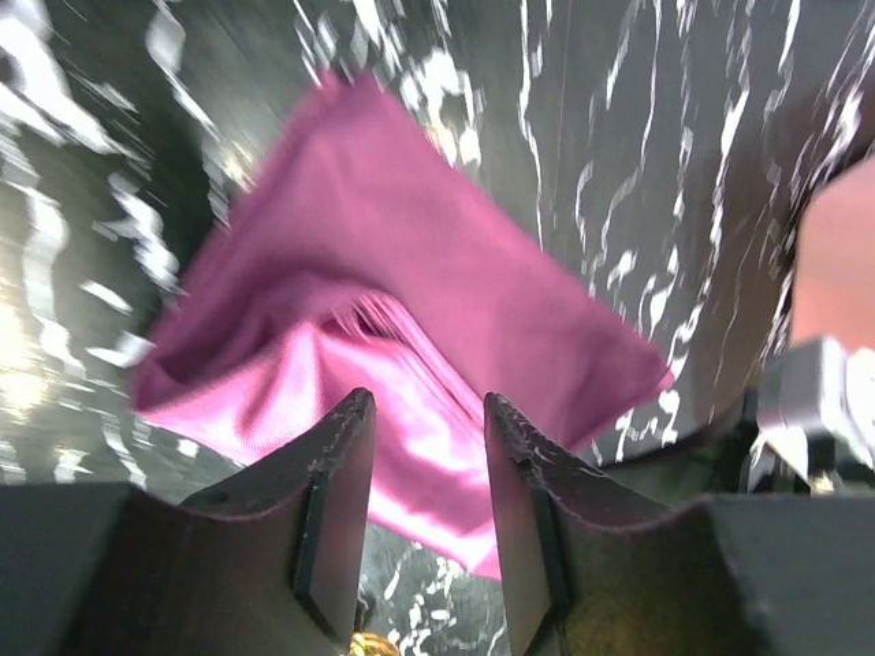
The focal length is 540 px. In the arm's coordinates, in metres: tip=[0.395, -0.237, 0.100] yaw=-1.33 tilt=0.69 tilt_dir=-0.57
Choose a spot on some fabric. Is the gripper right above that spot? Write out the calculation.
Fabric: at (365, 269)
Going straight down, the gripper lands at: (335, 314)
Gap right in the picture: about 0.016 m
Gap up in the picture: about 0.014 m
Picture right, in the arm's axes = (cos(yaw), sin(yaw)) = (cos(-1.33), sin(-1.33)) = (0.238, -0.971)
Picture up, in the arm's axes = (-sin(yaw), cos(yaw)) = (0.971, 0.238)
Move = gap right * picture right + gap up * picture up = 0.016 * (0.238, -0.971) + 0.014 * (0.971, 0.238) = (0.017, -0.012) m
Goal = tip + move = (0.395, -0.237) + (0.017, -0.012) = (0.412, -0.249) m
Distance to move = sqrt(0.017^2 + (-0.012)^2) = 0.021 m
Lined up (within 0.02 m)? 0.021 >= 0.02, so no
